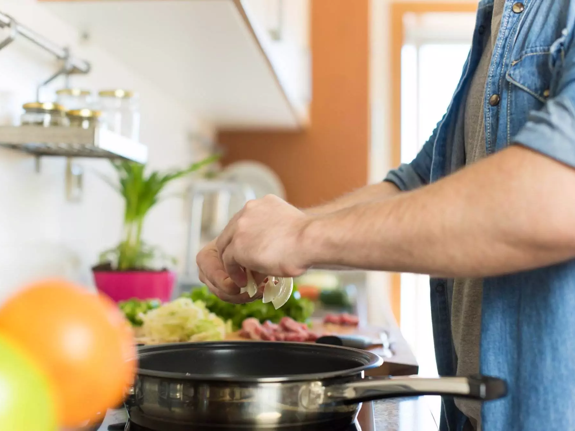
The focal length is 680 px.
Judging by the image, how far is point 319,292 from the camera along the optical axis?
2315mm

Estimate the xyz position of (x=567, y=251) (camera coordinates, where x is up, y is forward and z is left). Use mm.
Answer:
(-29, 559, -227)

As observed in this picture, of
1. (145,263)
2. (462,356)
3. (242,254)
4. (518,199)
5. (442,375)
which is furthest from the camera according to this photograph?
(145,263)

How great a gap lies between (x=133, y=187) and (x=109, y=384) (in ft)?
4.43

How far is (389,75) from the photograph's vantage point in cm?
363

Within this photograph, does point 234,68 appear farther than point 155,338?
Yes

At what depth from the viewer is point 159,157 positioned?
7.42 ft

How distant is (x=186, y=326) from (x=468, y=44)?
297 cm

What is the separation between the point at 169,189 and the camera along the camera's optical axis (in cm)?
245

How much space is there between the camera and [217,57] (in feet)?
5.71

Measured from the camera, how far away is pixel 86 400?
13.2 inches

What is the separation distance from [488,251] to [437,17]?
3373 millimetres

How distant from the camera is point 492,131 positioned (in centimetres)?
76

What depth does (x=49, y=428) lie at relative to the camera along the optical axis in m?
0.31

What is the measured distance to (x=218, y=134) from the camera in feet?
11.0

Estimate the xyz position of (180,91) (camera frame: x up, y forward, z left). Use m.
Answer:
(0.41, 2.29, 0.36)

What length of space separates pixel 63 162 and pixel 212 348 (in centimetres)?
88

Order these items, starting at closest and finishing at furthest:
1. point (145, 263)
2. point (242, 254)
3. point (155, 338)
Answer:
point (242, 254)
point (155, 338)
point (145, 263)

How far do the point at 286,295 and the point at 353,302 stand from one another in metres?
1.46

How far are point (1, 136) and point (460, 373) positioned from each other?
0.82m

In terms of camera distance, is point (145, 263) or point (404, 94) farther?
point (404, 94)

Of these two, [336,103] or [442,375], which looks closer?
[442,375]

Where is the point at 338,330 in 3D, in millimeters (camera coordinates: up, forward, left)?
(-246, 1470, -109)
